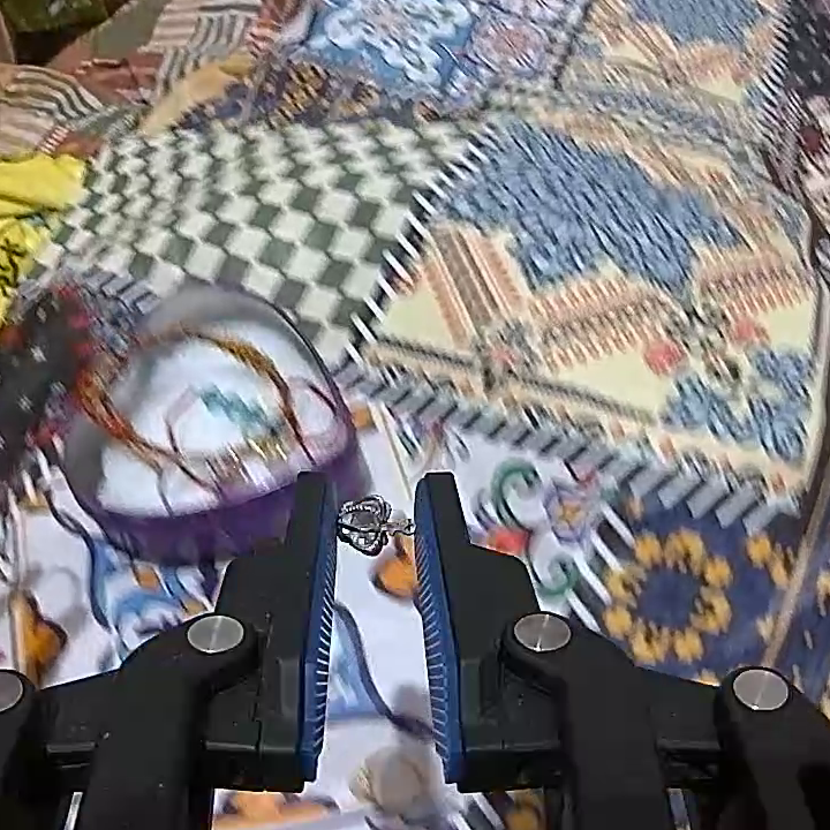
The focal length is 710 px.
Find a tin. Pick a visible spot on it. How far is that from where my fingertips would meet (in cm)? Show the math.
Where the fingertips would meet: pixel (367, 518), depth ≈ 12.9 cm
Tin: pixel (202, 523), depth ≈ 21.3 cm
Forward = object depth - fingertip depth = 21.3 - 12.9 = 8.4 cm
Right of the fingertips ≈ -5.1 cm
Down from the fingertips ≈ 2.7 cm
Distance = √(forward² + right² + down²) = √(8.4² + (-5.1)² + 2.7²) = 10.2 cm
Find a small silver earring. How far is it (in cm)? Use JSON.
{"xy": [369, 523], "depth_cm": 23.3}
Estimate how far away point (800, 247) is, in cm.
31.7
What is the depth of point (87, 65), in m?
1.030
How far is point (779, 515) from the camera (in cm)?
19.2
